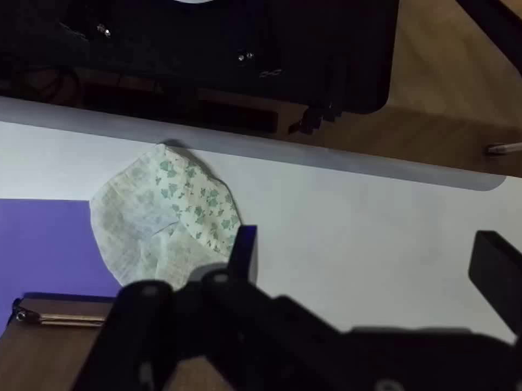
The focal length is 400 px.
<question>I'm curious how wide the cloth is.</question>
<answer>20 cm</answer>
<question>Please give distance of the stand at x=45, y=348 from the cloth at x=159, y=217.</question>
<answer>21 cm</answer>
